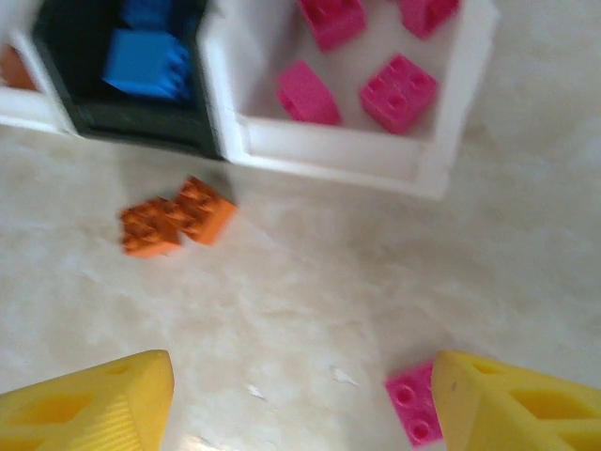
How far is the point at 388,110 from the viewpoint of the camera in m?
0.20

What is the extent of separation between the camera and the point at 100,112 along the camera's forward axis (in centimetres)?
23.2

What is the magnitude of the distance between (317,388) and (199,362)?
0.249 ft

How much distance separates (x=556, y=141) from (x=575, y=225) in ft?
0.15

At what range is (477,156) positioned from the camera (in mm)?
202

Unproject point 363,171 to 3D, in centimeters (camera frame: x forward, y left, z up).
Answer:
(18.4, -3.1, 2.9)

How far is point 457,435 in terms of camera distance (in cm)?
8.0

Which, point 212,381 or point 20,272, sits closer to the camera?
point 212,381

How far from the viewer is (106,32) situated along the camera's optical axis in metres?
0.24

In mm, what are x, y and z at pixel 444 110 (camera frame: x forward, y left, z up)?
(150, -59, 49)

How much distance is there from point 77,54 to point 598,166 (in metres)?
0.30

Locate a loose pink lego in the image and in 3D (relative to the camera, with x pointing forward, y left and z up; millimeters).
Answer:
[410,405], at (167, -50, -80)

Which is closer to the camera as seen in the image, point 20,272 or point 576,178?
point 576,178

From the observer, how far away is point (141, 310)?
0.808 ft

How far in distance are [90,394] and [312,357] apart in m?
0.15

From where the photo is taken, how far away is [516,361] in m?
0.18

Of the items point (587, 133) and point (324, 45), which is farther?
point (324, 45)

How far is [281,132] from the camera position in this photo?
0.19 metres
